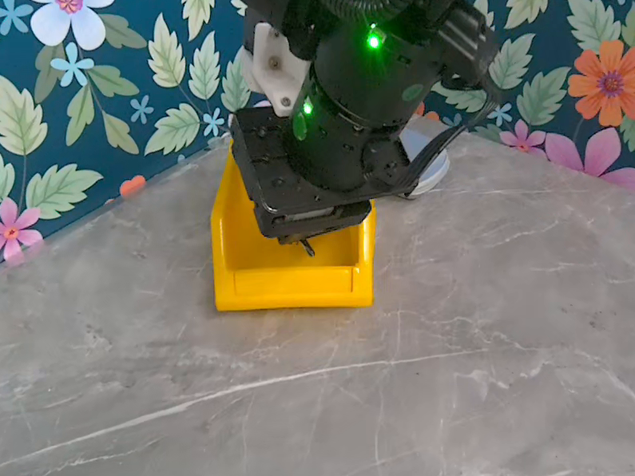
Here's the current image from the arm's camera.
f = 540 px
What distance is pixel column 330, row 208 from the camera at? No need to be exact.

317 mm

What distance is pixel column 634, row 399 from the camera at? No need to be exact.

358 mm

how far away is pixel column 549, row 384 from the camera in this shot
No need to be exact.

371 mm

Where along the depth axis is pixel column 373, row 466, counting from the camera? No need to be exact.

335 mm

I need to know which is nearer the camera, pixel column 88, row 65 or pixel column 134, row 390.

pixel column 134, row 390

What's the length of the vector from pixel column 134, row 390 to pixel column 634, row 399? No need to be exact.

349 mm

From the camera, how far is pixel column 1, row 274? No need to be exact.

488 mm

